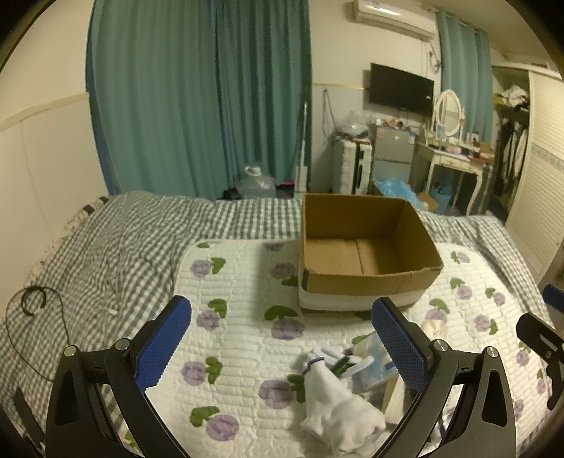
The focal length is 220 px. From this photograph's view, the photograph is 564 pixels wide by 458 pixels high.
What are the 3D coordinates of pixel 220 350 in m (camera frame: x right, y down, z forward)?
(-0.092, 0.175, 0.295)

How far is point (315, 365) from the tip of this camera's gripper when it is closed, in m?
0.17

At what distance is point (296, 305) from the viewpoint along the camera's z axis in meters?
0.35

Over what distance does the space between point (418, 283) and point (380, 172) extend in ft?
5.67

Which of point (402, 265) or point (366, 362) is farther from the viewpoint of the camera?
point (402, 265)

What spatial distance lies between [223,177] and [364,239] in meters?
1.99

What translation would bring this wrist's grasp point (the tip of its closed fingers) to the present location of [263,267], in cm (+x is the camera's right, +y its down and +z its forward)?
(-3.2, 2.3, 28.9)

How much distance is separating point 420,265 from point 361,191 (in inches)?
64.83

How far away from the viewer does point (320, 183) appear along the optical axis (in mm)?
2254

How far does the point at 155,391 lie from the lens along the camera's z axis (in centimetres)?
21.8

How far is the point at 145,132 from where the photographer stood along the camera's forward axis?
944 millimetres

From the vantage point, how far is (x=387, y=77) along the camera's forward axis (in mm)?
1465

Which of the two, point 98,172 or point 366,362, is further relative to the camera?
point 98,172

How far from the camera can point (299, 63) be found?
1625 millimetres

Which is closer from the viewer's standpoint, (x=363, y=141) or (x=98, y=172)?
(x=98, y=172)

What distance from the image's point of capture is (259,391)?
239 millimetres

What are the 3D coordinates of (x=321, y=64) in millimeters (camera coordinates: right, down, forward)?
(397, -1646, 1567)

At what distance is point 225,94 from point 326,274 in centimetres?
217.7

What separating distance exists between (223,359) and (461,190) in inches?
111.17

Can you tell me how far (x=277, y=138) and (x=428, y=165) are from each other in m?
1.54

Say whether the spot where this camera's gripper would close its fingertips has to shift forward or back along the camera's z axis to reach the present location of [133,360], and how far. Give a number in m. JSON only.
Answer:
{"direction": "back", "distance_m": 0.076}

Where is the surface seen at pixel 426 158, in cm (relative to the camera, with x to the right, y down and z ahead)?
(141.2, -76.3, 164.8)

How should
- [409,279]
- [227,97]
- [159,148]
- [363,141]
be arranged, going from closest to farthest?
[409,279]
[159,148]
[363,141]
[227,97]

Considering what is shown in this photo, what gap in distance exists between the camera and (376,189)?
1625mm

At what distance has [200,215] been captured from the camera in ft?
1.89

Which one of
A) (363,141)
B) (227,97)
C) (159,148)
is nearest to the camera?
(159,148)

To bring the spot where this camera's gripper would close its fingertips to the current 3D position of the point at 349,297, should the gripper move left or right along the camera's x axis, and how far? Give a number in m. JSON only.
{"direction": "right", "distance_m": 0.098}
